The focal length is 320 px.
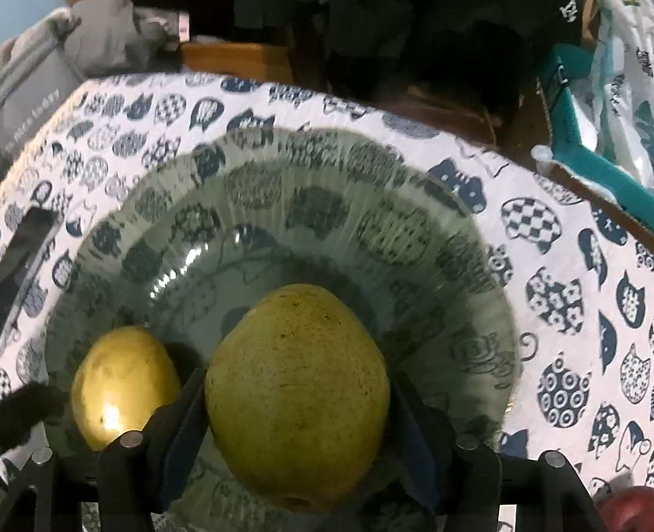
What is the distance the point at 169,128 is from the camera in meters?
0.249

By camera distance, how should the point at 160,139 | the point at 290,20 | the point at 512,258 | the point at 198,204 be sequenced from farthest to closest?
the point at 290,20
the point at 160,139
the point at 198,204
the point at 512,258

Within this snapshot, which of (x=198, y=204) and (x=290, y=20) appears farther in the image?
(x=290, y=20)

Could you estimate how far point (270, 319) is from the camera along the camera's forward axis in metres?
0.095

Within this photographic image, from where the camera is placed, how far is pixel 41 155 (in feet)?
0.890

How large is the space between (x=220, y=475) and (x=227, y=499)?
0.57 inches

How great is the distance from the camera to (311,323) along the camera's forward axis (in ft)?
0.306

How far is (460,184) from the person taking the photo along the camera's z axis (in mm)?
181

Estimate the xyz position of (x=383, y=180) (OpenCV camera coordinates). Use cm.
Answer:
(3.4, -5.1, 19.0)

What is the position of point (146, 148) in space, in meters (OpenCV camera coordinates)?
(-0.161, -0.111, 0.249)

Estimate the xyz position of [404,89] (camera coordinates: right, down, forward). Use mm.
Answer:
(170, -376, 605)

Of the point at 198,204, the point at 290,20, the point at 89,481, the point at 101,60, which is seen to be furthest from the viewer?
the point at 101,60

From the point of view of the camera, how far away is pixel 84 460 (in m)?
0.056

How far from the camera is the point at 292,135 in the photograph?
0.709 feet

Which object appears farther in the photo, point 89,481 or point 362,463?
point 362,463

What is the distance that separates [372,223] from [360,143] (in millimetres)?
59

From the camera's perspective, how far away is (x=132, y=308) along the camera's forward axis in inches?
7.77

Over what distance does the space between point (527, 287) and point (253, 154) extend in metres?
0.194

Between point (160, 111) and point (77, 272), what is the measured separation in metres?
0.178

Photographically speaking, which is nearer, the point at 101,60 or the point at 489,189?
the point at 489,189

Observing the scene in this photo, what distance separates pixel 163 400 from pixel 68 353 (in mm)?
90

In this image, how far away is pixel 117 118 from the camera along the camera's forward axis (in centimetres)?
27.2

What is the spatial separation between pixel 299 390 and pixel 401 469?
0.090 metres
